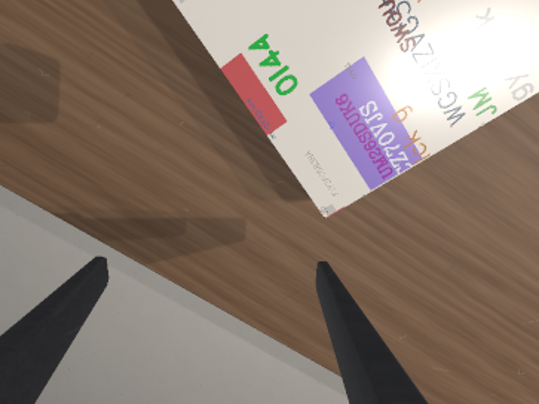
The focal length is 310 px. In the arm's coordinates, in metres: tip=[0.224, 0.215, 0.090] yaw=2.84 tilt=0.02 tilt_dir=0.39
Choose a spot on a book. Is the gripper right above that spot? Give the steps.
Book: pixel (373, 9)
Going straight down, the gripper lands at: (222, 219)
Error right in the picture ≈ 0.048 m
Error up in the picture ≈ 0.080 m
Picture right, in the arm's axes = (cos(yaw), sin(yaw)) = (cos(2.84), sin(2.84)) = (-0.955, 0.297)
Picture up, in the arm's axes = (-sin(yaw), cos(yaw)) = (-0.297, -0.955)
Move = error right × picture right + error up × picture up = 0.048 × (-0.955, 0.297) + 0.080 × (-0.297, -0.955) = (-0.070, -0.062) m
Target = tip + move = (0.224, 0.215) + (-0.070, -0.062) = (0.154, 0.153) m
Length of the move = √((-0.070)² + (-0.062)²) = 0.094 m
Lined up (within 0.02 m)? 0.094 ≥ 0.02, so no
